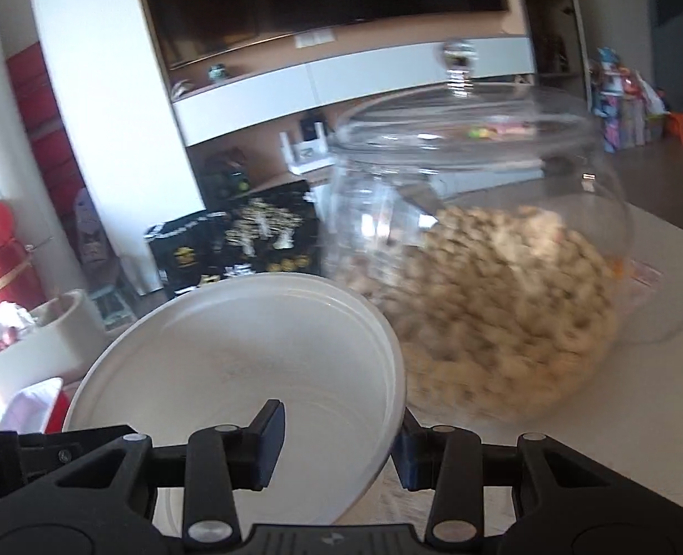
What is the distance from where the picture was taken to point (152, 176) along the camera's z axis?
5.146 ft

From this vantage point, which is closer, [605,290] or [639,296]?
[605,290]

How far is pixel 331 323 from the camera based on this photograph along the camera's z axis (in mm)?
162

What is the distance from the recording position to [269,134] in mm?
1926

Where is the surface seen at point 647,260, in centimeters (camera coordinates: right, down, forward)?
(44.0, -3.4, 47.7)

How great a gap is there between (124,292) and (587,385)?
64.12 inches

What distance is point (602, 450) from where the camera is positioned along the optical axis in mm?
270

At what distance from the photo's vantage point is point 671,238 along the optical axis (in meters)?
0.511

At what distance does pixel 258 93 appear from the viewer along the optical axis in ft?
5.154

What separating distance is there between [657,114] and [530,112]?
3.236 m

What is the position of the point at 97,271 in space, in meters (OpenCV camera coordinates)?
(-1.113, -0.048, 1.664)

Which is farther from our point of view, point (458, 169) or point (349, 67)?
point (349, 67)

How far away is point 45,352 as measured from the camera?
487 mm

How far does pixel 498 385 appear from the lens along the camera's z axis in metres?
0.257

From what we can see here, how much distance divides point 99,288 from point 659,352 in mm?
1663

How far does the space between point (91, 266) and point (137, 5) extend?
122.4 cm

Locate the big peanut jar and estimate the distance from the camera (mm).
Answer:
(490, 293), 273 mm
